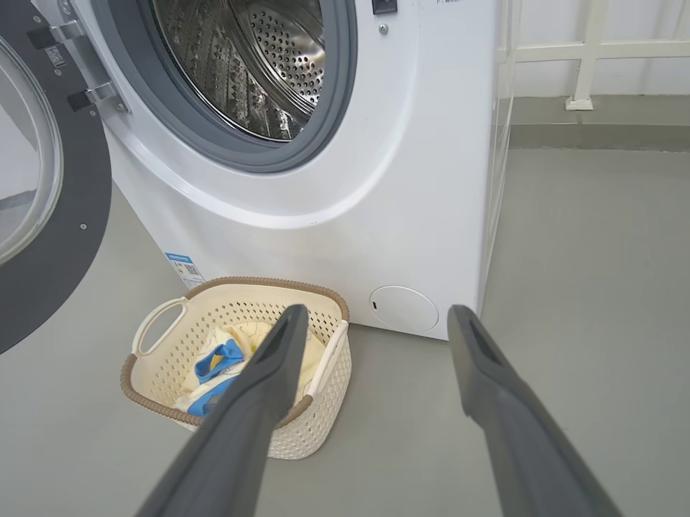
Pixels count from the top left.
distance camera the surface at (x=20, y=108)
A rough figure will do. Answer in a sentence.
I'd say 16 in.
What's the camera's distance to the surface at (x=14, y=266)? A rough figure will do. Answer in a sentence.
I'd estimate 16 in.
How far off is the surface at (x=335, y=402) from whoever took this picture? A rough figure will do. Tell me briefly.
Roughly 18 in from the viewpoint.
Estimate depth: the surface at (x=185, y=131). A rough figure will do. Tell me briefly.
18 in, roughly.
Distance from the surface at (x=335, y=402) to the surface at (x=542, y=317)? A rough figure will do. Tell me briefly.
Estimated: 14 in.
